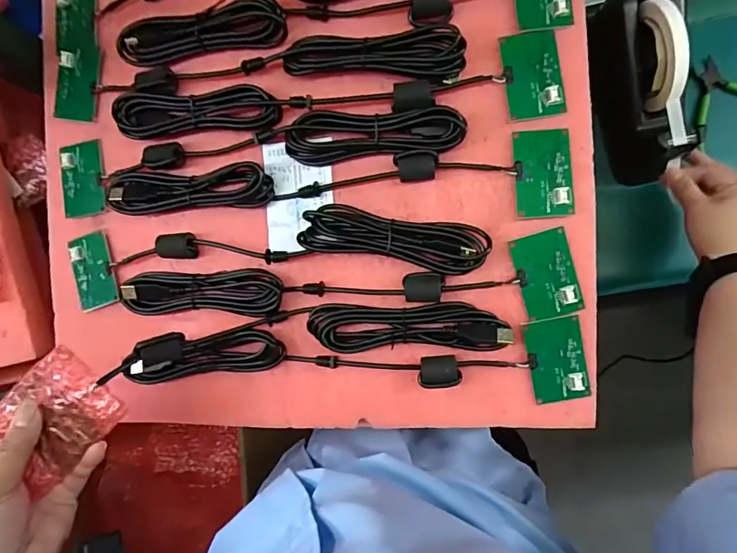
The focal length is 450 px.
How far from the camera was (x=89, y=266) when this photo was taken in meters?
0.437

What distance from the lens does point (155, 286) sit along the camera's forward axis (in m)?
0.404

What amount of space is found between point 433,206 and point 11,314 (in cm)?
42.9

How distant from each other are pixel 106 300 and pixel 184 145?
0.163 metres

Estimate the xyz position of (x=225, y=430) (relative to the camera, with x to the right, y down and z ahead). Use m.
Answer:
(-0.238, 0.257, 0.763)

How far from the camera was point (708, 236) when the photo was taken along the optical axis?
0.420 m

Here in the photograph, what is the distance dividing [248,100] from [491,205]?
222 mm

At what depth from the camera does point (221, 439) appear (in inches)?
30.01

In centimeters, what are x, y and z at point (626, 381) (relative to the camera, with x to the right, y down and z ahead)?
(65.1, 26.4, 110.2)

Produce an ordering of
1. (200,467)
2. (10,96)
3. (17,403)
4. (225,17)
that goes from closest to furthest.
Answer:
(17,403)
(225,17)
(10,96)
(200,467)

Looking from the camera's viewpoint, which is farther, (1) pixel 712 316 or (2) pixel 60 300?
(2) pixel 60 300

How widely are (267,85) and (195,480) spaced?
65.8 centimetres

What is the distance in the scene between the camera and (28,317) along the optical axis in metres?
0.474

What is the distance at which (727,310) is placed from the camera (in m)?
0.379

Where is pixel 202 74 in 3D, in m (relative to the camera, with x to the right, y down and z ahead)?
(-0.145, -0.178, 0.406)

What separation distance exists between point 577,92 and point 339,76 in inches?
7.72

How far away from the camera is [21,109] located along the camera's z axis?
0.551 meters

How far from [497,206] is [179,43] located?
30.7cm

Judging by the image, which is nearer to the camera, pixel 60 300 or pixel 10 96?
pixel 60 300

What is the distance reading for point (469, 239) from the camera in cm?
35.4

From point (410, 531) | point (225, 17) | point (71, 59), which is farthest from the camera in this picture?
point (71, 59)

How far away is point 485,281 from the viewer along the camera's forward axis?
1.192 ft

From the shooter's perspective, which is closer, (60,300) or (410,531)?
(410,531)
